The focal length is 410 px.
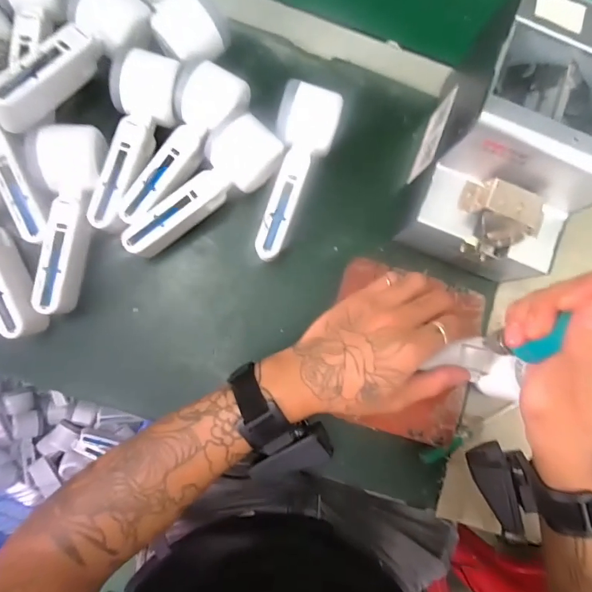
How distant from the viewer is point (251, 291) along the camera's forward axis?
39.6 centimetres

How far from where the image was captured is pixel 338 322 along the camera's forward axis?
335 millimetres

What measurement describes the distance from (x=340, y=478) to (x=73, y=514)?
0.227 m

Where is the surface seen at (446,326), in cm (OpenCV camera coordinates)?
(11.6, 2.3, 31.4)

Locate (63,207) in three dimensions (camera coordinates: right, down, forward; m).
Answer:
(-0.198, -0.075, 0.349)

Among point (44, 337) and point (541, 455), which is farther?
point (44, 337)

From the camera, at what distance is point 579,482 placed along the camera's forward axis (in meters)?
0.272

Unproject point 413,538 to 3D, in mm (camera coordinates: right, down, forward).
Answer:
(153, 316, 533)

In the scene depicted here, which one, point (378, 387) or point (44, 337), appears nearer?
point (378, 387)

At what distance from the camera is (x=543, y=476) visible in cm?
28.8

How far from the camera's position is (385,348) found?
0.304 m

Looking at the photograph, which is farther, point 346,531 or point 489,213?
point 346,531

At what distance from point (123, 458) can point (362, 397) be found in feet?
0.624

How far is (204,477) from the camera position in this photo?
31.6cm

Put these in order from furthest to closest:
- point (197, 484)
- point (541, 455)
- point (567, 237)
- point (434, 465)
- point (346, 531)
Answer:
1. point (346, 531)
2. point (567, 237)
3. point (434, 465)
4. point (197, 484)
5. point (541, 455)

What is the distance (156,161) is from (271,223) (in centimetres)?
11.6

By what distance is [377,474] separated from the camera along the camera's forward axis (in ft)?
1.318

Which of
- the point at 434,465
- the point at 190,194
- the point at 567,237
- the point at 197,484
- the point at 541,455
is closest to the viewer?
the point at 541,455

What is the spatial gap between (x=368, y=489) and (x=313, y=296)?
195mm

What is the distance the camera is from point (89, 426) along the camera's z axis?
0.857 m

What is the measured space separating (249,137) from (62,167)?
16.1cm

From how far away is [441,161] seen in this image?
338 mm

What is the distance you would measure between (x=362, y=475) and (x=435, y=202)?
0.265 metres
